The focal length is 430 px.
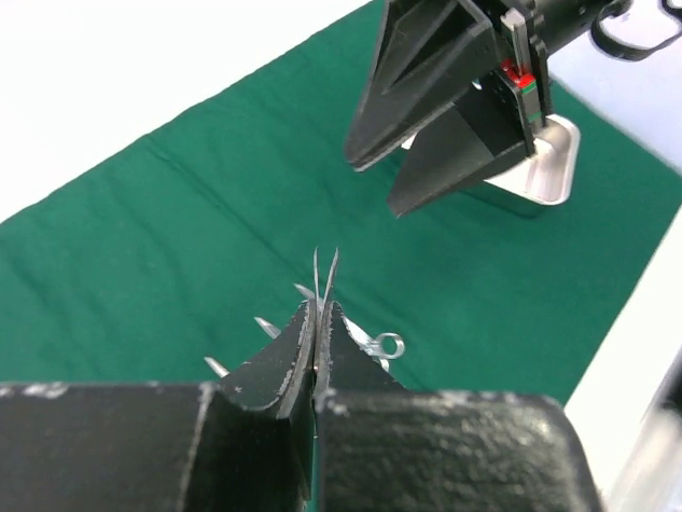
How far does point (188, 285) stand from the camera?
464mm

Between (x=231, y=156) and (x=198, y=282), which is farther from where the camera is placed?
(x=231, y=156)

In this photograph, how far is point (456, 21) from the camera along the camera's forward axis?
0.588ft

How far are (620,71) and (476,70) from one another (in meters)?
0.660

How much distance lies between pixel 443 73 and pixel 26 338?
0.460 m

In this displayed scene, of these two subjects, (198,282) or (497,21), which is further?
(198,282)

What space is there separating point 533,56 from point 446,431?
0.200 metres

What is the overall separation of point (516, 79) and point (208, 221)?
38.9cm

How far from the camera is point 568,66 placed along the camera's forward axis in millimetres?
719

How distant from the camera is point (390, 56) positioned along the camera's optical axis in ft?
0.663

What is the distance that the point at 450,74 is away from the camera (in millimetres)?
175

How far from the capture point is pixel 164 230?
1.605ft

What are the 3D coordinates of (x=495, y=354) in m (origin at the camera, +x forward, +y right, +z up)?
(0.471, 0.172, -0.110)

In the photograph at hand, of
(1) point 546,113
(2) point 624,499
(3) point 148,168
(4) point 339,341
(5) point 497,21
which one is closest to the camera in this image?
(4) point 339,341

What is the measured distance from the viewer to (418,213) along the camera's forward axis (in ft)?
1.781

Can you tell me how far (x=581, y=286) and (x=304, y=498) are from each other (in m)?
0.544

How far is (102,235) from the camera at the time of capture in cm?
47.6

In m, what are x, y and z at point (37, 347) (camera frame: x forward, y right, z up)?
(0.415, -0.303, -0.091)

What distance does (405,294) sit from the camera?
490mm

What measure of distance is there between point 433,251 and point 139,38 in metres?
0.520

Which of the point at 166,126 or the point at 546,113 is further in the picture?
the point at 166,126

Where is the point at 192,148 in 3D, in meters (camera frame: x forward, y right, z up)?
(0.544, -0.191, 0.139)

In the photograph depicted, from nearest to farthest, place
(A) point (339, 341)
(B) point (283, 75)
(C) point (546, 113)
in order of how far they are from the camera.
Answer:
(A) point (339, 341)
(C) point (546, 113)
(B) point (283, 75)
